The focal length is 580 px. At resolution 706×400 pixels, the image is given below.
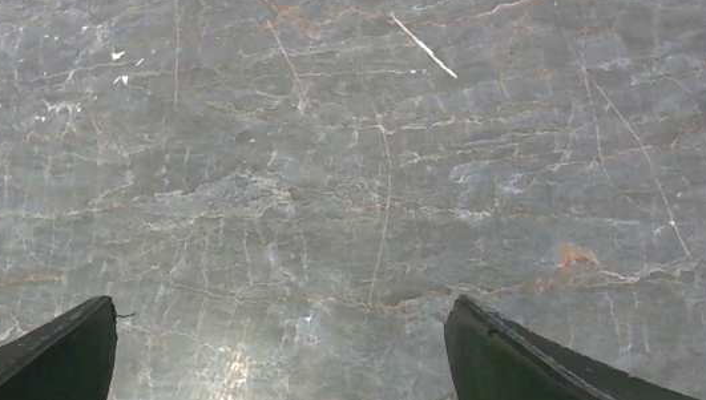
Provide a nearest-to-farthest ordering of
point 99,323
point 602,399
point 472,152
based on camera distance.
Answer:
point 602,399 → point 99,323 → point 472,152

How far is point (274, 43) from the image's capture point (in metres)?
0.416

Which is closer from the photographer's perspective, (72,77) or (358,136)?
(358,136)

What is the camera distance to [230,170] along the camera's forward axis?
38.3 centimetres

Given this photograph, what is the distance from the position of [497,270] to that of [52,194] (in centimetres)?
30.9

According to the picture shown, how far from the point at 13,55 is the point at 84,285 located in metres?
0.222

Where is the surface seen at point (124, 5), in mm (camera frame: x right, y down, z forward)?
(-184, -156, 454)

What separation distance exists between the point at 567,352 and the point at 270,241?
269mm

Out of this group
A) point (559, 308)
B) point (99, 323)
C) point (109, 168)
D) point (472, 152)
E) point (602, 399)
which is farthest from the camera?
point (109, 168)

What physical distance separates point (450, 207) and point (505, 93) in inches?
3.25

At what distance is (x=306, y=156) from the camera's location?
378 millimetres

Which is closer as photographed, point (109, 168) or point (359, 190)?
point (359, 190)

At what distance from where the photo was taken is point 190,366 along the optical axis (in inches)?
13.21

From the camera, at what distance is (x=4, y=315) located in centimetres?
36.6

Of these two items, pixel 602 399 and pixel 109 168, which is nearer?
pixel 602 399

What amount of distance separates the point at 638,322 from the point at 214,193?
258mm

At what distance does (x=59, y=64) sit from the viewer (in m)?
0.442

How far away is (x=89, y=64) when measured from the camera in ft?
1.433

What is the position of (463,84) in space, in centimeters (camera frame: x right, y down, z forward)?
(6.8, -7.3, 38.1)

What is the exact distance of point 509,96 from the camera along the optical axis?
14.70 inches

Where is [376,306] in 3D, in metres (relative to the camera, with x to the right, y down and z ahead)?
(0.013, 0.062, 0.335)

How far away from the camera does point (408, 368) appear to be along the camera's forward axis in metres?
0.319

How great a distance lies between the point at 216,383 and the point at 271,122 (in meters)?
0.175
